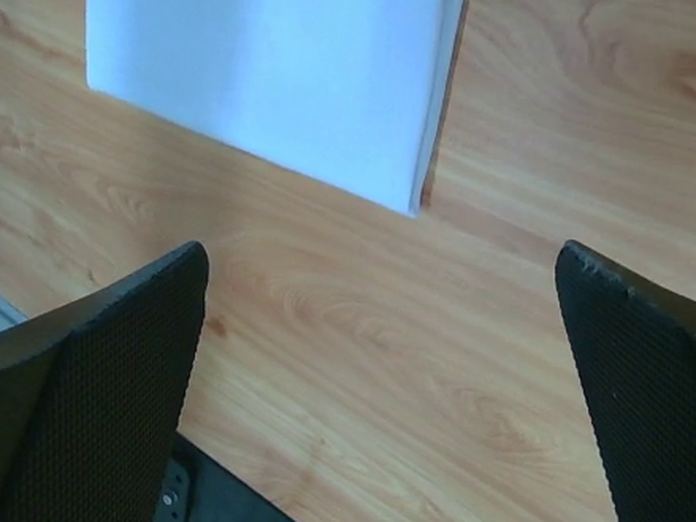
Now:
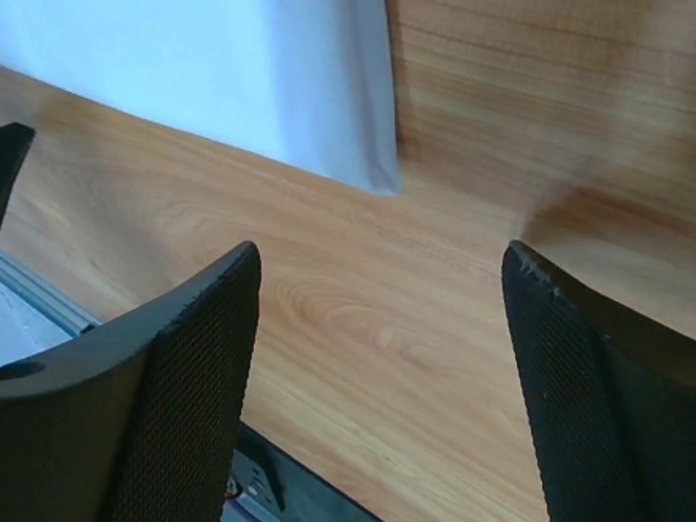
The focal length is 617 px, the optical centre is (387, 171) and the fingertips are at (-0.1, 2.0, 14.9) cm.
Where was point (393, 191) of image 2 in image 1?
[416, 216]
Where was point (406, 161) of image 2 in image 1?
[424, 204]
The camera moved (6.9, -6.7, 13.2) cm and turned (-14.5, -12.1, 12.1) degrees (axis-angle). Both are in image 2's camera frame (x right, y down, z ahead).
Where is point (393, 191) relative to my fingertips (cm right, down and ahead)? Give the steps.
In image 1: (416, 216)
Lens distortion: small
Corrected for the turn = (416, 216) rotated by (14.5, 12.1, -12.1) degrees = (543, 36)
Disparity in y = 36 - 191 = -155 px
Pixels from centre = 36 - 171 = -135 px
Depth = (focal length × move down - pixels from centre × move ahead) / disparity = (617 × (-6.7) - (-135) × 13.2) / (-155) = (-4133.9 - (-1782)) / (-155) = -2351.9 / (-155) = 15.2 cm
Right of the camera = (x - centre x) × depth / focal length = (393 - 387) × 15.2 / 617 = 0.1 cm
Down from the camera = (y - centre y) × depth / focal length = (191 - 171) × 15.2 / 617 = 0.5 cm
Offset = (right, down, depth) - fingertips = (0.1, 0.5, 15.2) - (-0.1, 2.0, 14.9) = (0.2, -1.5, 0.3) cm
Is that point where the fingertips would close? maybe
